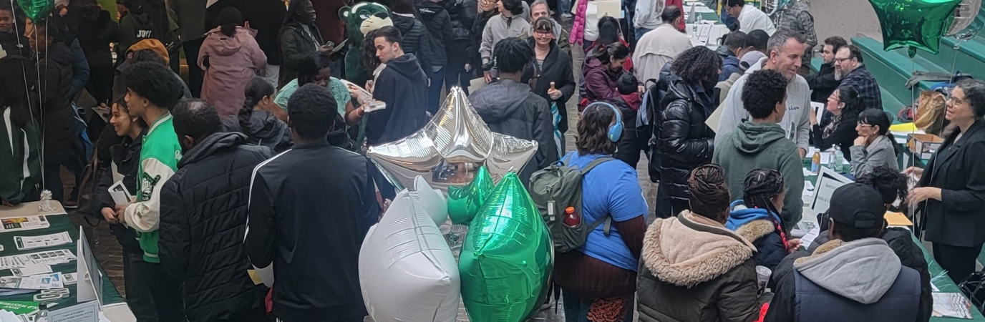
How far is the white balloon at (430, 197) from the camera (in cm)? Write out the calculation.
Edges: (415, 176), (446, 220)
Real span ~ 19.3 cm
Span in the image = sqrt((446 - 415)**2 + (220 - 176)**2) = 54 px
Focal length ~ 900 px
Distance from the camera = focal length * real span / span in the image = 900 * 19.3 / 54 = 321.7 cm
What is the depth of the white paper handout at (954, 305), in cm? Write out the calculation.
Edges: (932, 305), (972, 306)
Real span ~ 16.9 cm
Span in the image = sqrt((972 - 932)**2 + (306 - 305)**2) = 40 px
Distance from the camera = focal length * real span / span in the image = 900 * 16.9 / 40 = 380.2 cm
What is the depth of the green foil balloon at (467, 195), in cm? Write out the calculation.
Edges: (448, 212), (494, 183)
Real span ~ 21.1 cm
Span in the image = sqrt((494 - 448)**2 + (212 - 183)**2) = 54 px
Distance from the camera = focal length * real span / span in the image = 900 * 21.1 / 54 = 351.7 cm
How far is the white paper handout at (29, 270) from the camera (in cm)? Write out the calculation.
Edges: (11, 272), (51, 267)
Real span ~ 18.7 cm
Span in the image = sqrt((51 - 11)**2 + (272 - 267)**2) = 40 px
Distance from the camera = focal length * real span / span in the image = 900 * 18.7 / 40 = 420.8 cm
